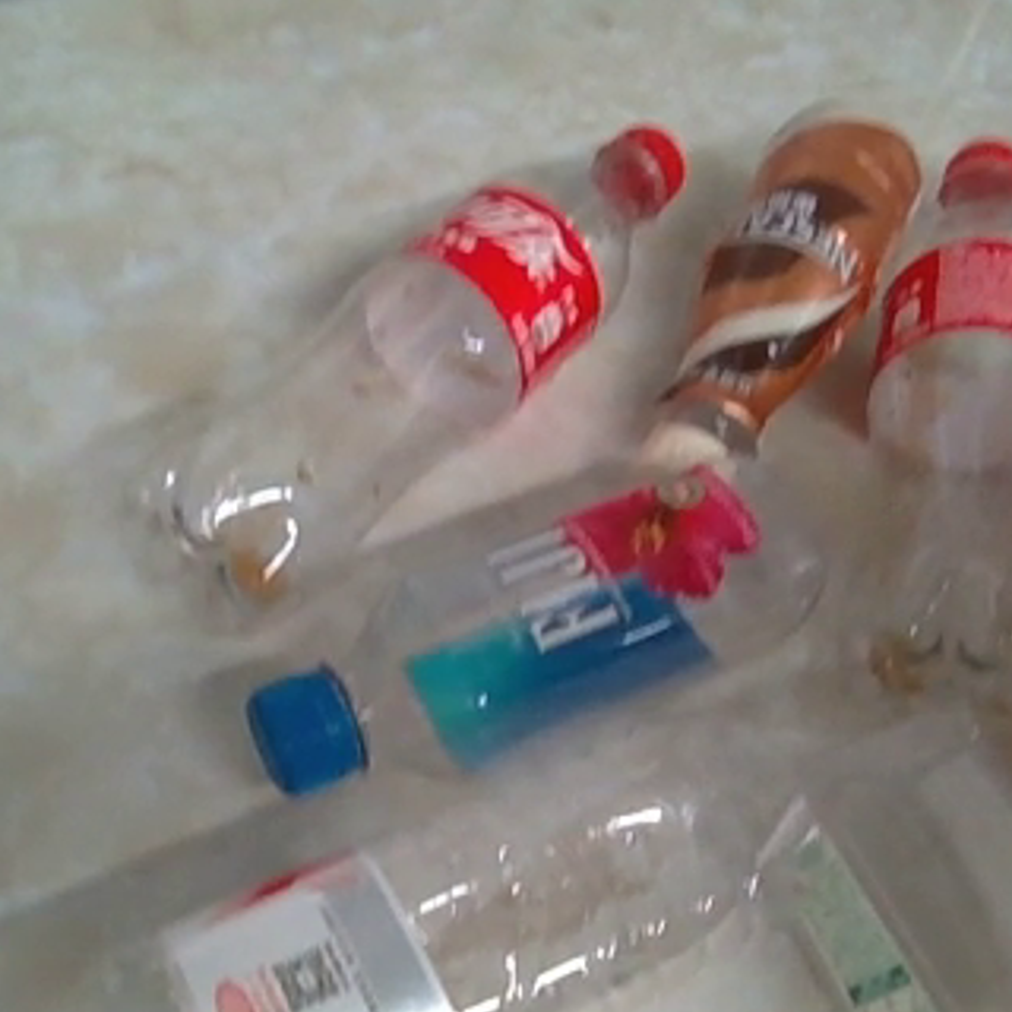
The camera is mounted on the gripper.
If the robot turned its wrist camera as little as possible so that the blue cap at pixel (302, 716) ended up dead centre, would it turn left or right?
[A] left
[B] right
[A]
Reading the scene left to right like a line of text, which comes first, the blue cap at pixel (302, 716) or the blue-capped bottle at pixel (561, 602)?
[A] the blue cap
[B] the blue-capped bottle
[A]
